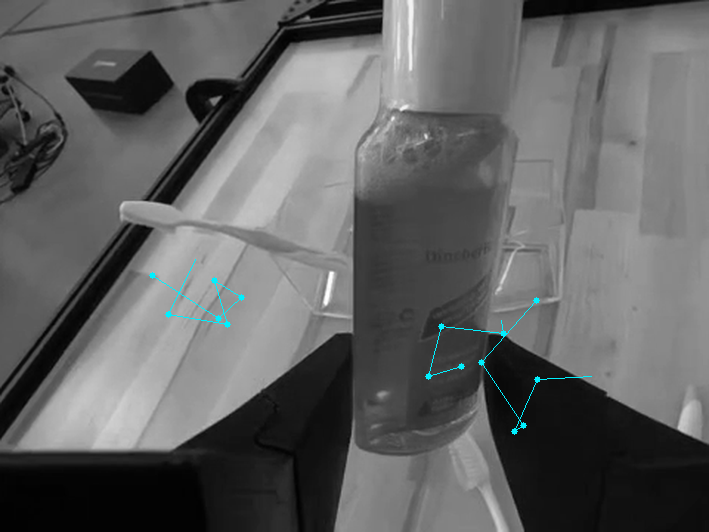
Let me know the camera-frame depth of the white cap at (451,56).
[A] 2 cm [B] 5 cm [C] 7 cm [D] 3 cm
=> C
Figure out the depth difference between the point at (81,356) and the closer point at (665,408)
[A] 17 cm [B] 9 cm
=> A
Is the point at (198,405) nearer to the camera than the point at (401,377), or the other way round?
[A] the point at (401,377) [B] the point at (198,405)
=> A
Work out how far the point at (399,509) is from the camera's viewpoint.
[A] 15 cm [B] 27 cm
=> B
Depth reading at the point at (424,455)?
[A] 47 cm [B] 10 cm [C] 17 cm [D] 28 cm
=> D
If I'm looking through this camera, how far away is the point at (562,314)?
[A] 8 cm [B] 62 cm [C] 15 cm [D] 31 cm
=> D
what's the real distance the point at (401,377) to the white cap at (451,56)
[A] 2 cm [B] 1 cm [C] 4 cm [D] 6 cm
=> D
